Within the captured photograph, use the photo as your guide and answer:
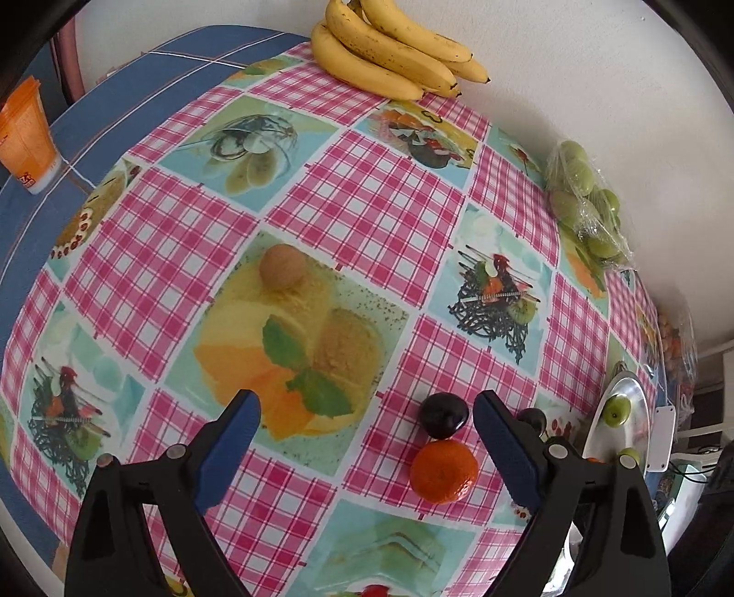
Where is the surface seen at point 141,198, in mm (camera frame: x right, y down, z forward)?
(-173, -90, 151)

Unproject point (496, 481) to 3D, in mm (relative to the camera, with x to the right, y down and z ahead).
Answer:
(99, 125, 171)

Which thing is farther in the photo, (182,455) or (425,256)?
(425,256)

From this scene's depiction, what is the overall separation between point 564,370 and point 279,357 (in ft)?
0.82

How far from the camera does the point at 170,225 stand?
155mm

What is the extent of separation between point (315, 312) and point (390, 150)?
0.16m

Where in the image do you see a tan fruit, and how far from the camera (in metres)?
(281, 267), 0.150 metres

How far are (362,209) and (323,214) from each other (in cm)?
2.9

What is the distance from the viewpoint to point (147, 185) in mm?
154

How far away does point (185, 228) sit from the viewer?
157 mm

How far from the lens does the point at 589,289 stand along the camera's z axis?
0.26 meters

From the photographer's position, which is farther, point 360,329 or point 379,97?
point 379,97

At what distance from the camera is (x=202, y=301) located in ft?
0.49

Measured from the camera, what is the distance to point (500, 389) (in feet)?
0.62

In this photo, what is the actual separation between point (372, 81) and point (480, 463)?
0.37 metres

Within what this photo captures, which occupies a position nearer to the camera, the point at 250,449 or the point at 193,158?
the point at 250,449

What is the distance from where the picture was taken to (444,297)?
7.74 inches

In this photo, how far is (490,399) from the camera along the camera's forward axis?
10.0 cm
